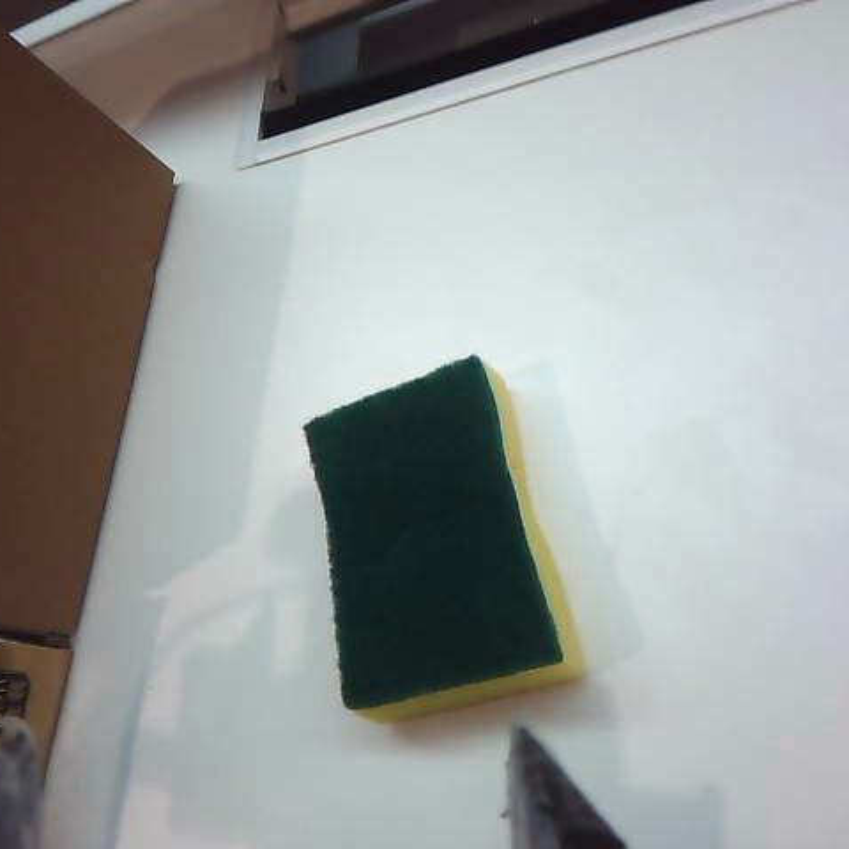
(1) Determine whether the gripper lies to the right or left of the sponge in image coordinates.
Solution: left
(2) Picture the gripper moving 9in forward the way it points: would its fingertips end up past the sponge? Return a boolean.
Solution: true
